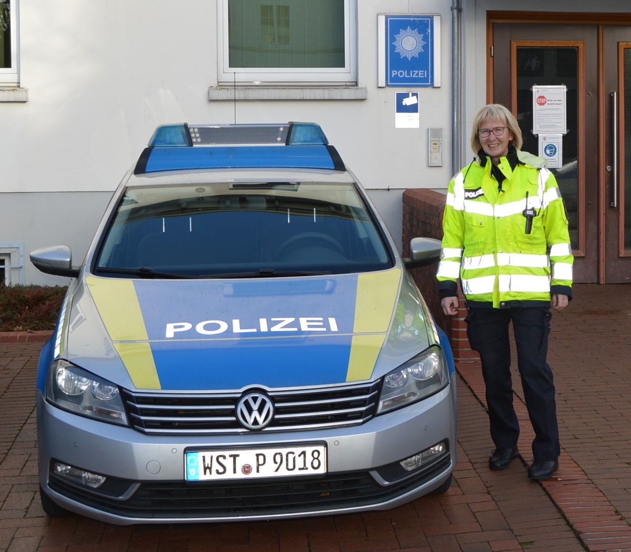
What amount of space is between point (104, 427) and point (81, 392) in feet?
0.68

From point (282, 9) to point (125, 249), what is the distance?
540cm

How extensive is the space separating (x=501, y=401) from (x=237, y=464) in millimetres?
1750

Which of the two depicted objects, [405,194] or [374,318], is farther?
[405,194]

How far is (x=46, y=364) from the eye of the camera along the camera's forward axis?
3973 millimetres

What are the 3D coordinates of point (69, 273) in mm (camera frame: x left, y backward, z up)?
(1293, -4824, 15)

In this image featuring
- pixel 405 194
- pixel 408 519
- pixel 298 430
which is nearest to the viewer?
pixel 298 430

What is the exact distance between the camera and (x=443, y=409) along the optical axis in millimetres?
3818

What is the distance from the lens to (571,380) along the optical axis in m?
6.32

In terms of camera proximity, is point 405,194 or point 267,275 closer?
point 267,275

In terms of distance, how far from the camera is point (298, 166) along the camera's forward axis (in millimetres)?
5500

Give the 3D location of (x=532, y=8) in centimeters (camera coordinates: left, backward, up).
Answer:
(-215, -909, 265)

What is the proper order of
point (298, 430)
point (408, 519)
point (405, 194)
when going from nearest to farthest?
point (298, 430)
point (408, 519)
point (405, 194)

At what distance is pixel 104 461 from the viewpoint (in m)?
3.52

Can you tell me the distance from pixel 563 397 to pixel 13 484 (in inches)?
134

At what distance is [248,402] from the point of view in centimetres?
354

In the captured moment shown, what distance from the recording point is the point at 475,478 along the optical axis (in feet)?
15.2

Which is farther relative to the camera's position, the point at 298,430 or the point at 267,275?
the point at 267,275

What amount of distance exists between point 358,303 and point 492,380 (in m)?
0.97

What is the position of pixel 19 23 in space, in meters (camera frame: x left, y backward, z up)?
(2.85, -8.85, 2.44)

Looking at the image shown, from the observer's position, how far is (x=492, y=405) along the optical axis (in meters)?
4.72

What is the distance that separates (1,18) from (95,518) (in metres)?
6.91

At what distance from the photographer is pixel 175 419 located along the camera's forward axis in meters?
3.54
